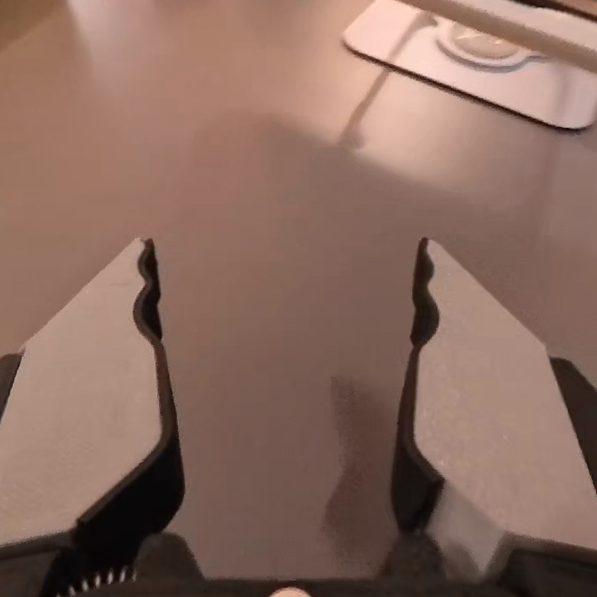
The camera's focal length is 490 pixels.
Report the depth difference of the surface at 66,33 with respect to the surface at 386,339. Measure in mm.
136

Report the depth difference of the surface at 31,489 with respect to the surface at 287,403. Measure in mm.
-175

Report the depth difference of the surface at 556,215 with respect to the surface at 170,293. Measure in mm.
68

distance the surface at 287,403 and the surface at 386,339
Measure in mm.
67

